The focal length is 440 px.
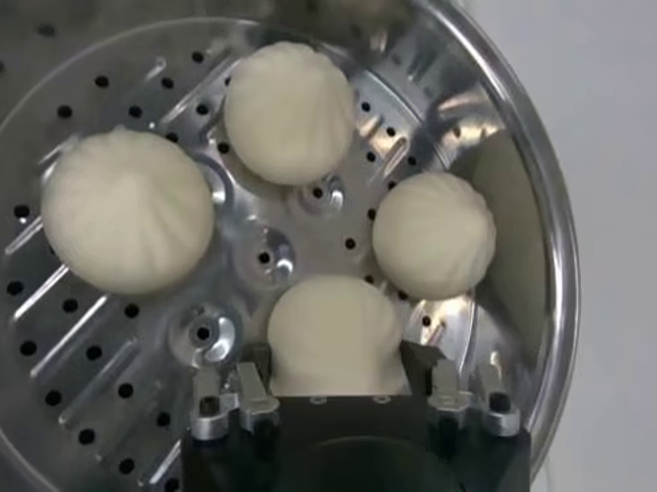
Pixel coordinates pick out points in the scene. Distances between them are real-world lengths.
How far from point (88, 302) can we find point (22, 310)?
0.028 metres

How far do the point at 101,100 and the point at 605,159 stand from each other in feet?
1.295

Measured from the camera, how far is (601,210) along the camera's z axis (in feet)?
1.237

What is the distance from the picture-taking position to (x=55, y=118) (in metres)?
0.217

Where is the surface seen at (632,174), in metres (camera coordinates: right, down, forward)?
(0.264, -0.062, 0.386)

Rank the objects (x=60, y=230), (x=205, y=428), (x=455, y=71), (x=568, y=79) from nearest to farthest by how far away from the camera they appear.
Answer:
(x=205, y=428), (x=60, y=230), (x=455, y=71), (x=568, y=79)

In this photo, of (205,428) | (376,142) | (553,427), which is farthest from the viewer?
(376,142)

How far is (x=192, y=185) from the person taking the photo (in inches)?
7.91

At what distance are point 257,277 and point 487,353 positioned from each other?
142 millimetres

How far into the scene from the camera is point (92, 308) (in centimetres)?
20.7

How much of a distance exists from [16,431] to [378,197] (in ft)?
0.710

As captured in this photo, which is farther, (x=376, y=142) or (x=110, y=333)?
(x=376, y=142)

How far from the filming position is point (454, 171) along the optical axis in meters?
0.274

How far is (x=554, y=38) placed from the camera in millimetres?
416

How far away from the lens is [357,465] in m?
0.127

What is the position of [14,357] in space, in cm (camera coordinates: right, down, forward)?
(-13.9, 4.9, 19.0)

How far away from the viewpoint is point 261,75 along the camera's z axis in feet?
0.738

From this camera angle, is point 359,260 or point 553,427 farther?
point 359,260

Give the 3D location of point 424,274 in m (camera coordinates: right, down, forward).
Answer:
(0.053, 0.016, 0.244)

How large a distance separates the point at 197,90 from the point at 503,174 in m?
0.180

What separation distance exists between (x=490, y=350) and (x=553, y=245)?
0.071 meters

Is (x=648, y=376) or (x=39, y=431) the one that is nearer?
(x=39, y=431)

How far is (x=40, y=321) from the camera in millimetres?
198
